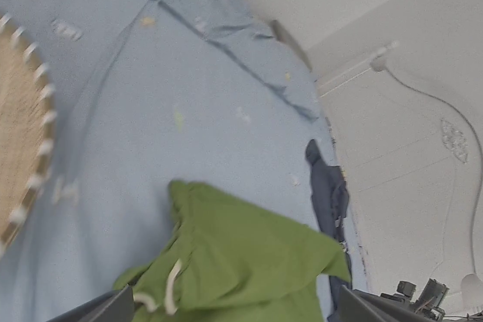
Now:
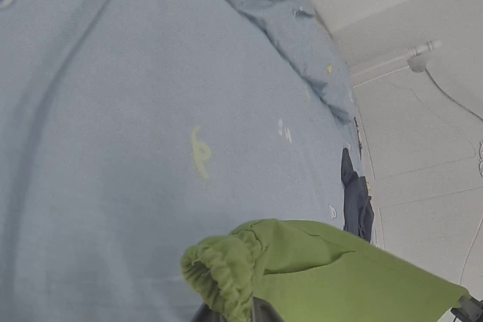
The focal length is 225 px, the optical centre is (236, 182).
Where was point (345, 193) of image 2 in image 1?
[312, 171]
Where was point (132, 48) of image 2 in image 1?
[141, 64]
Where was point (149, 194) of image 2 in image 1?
[151, 129]
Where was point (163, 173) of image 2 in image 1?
[159, 122]
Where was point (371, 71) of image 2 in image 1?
[339, 78]
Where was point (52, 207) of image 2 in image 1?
[106, 124]
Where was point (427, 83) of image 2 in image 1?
[388, 79]
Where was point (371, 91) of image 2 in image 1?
[341, 94]
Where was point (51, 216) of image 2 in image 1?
[105, 127]
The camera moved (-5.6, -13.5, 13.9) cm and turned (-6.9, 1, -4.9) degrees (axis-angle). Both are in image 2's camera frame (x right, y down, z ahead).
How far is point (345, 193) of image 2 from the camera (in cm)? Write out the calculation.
Match in image 1: (312, 171)
Lens distortion: too large to triangulate
Estimated depth ≈ 59.1 cm
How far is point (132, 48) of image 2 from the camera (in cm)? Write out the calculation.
Match in image 1: (141, 64)
Lens distortion: too large to triangulate
Estimated depth ≈ 17.2 cm
